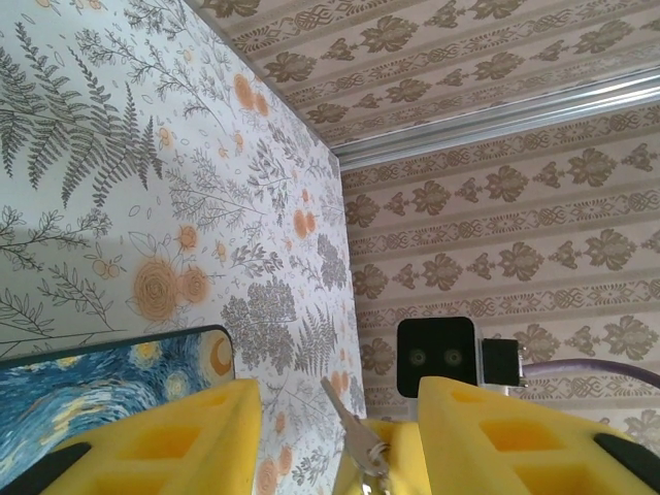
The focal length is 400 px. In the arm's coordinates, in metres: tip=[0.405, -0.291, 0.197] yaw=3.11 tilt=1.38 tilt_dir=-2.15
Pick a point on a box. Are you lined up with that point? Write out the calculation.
Box: at (93, 376)
Where the gripper would land, going straight down: (30, 420)
Error right in the picture ≈ 0.017 m
Error up in the picture ≈ 0.017 m
Picture right, in the arm's axes = (cos(yaw), sin(yaw)) = (cos(3.11), sin(3.11)) = (-1.000, 0.032)
Picture up, in the arm's axes = (-sin(yaw), cos(yaw)) = (-0.032, -1.000)
Move = error right * picture right + error up * picture up = 0.017 * (-1.000, 0.032) + 0.017 * (-0.032, -1.000) = (-0.018, -0.016) m
New position = tip + move = (0.405, -0.291) + (-0.018, -0.016) = (0.387, -0.307) m
Distance to move = sqrt((-0.018)^2 + (-0.016)^2) = 0.024 m
Lined up (within 0.02 m)? 0.024 >= 0.02, so no
